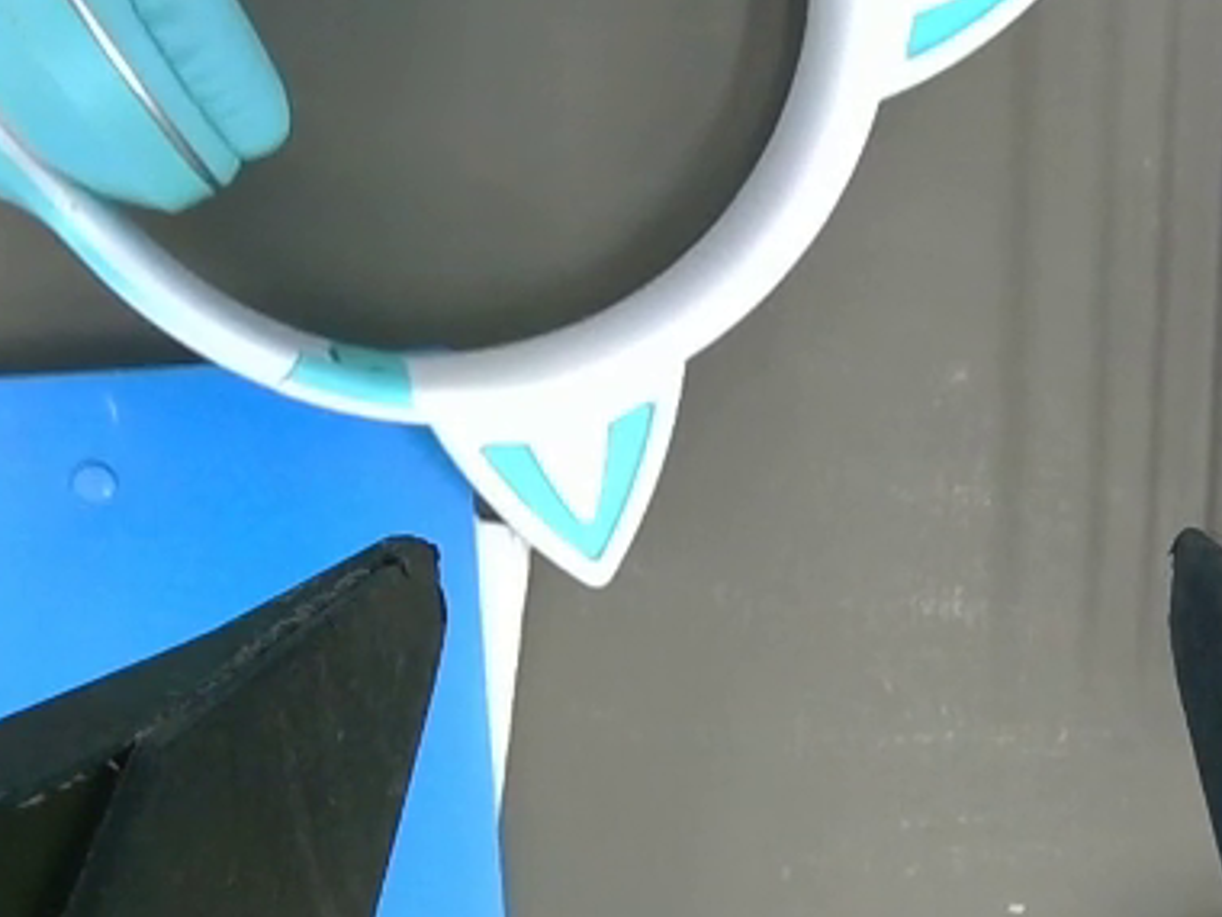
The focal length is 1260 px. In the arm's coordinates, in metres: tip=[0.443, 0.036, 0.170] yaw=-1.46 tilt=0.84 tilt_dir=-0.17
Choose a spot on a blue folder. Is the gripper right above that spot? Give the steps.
Blue folder: pixel (36, 532)
Spot straight below the gripper: (631, 451)
Offset right in the image ~ -0.118 m
Offset up in the image ~ -0.014 m
Image right, in the arm's axes = (cos(yaw), sin(yaw)) = (cos(-1.46), sin(-1.46)) = (0.111, -0.994)
Image up, in the arm's axes = (-sin(yaw), cos(yaw)) = (0.994, 0.111)
Move = offset right * image right + offset up * image up = -0.118 * (0.111, -0.994) + (-0.014) * (0.994, 0.111) = (-0.027, 0.116) m
Goal = tip + move = (0.443, 0.036) + (-0.027, 0.116) = (0.416, 0.152) m
Distance to move = sqrt((-0.027)**2 + 0.116**2) = 0.119 m
Lined up (within 0.02 m)? 0.119 >= 0.02, so no
